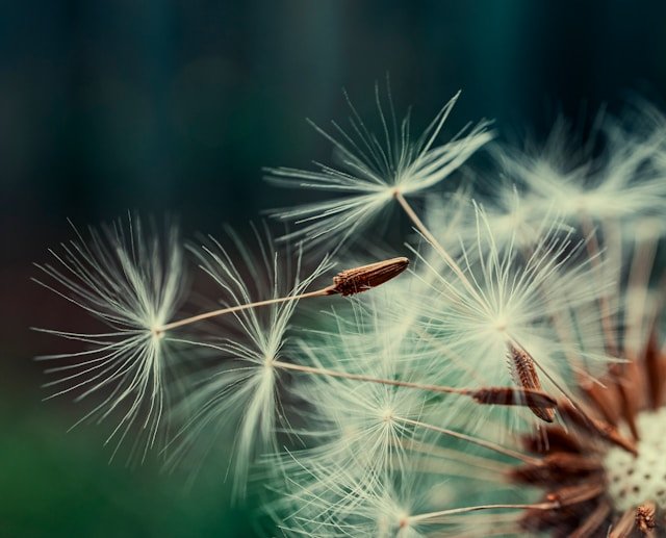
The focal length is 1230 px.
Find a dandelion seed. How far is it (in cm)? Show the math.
Location: (257, 347)
Edges: (176, 461), (299, 255)
Size in the image = sqrt((299 - 176)^2 + (461 - 255)^2) = 240 px
Actual size: about 1.2 cm
Distance from the camera = focal length * actual size / size in the image = 1230 * 1.2 / 240 = 6.2 cm
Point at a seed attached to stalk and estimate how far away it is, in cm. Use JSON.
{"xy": [366, 276], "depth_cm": 5.6}
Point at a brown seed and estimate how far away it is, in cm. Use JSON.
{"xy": [514, 398], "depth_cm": 5.5}
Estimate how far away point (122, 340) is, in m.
0.06
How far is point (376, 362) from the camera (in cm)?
6.5
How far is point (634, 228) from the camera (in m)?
0.08
